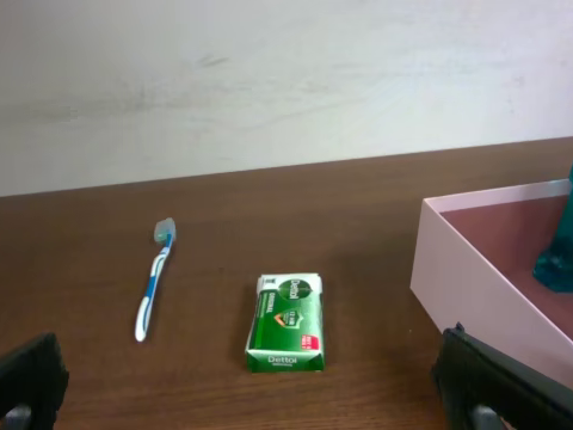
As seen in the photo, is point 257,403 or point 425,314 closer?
point 257,403

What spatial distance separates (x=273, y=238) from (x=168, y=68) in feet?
0.959

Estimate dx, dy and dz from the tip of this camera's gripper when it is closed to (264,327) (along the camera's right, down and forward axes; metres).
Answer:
(-0.008, 0.051, 0.198)

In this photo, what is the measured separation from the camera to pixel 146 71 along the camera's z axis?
0.533 meters

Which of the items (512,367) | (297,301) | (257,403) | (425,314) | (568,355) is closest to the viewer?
(512,367)

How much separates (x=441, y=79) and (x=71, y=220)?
56.8 cm

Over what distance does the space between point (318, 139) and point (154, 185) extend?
267 millimetres

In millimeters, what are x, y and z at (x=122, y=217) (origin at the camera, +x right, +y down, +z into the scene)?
(-224, 4, 510)

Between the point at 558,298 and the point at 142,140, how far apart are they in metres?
0.541

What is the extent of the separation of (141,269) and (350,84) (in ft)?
1.281

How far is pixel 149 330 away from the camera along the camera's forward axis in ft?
1.084

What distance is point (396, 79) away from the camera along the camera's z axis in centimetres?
57.9

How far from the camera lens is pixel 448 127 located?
0.624 metres

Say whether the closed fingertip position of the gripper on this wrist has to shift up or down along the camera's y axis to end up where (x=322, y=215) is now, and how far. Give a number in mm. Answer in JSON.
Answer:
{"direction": "up", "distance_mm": 33}

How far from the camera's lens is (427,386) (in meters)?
0.275

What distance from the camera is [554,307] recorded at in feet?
1.095

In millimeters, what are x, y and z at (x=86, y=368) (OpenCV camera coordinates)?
(-161, 123, 296)

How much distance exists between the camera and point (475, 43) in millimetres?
566

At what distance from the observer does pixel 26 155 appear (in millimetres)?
573

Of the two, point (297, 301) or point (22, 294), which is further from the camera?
point (22, 294)

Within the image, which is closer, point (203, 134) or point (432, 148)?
point (203, 134)

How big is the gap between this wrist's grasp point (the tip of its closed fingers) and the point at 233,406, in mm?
199

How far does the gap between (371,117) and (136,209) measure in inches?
14.74

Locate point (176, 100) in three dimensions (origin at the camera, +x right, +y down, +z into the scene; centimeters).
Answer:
(-16.3, -16.8, 55.8)

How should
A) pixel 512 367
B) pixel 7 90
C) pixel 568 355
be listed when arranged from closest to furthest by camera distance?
pixel 512 367 < pixel 568 355 < pixel 7 90

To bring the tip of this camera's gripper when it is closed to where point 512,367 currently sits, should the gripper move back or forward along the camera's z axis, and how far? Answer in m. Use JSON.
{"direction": "back", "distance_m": 0.019}

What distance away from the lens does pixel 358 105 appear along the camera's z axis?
23.29 inches
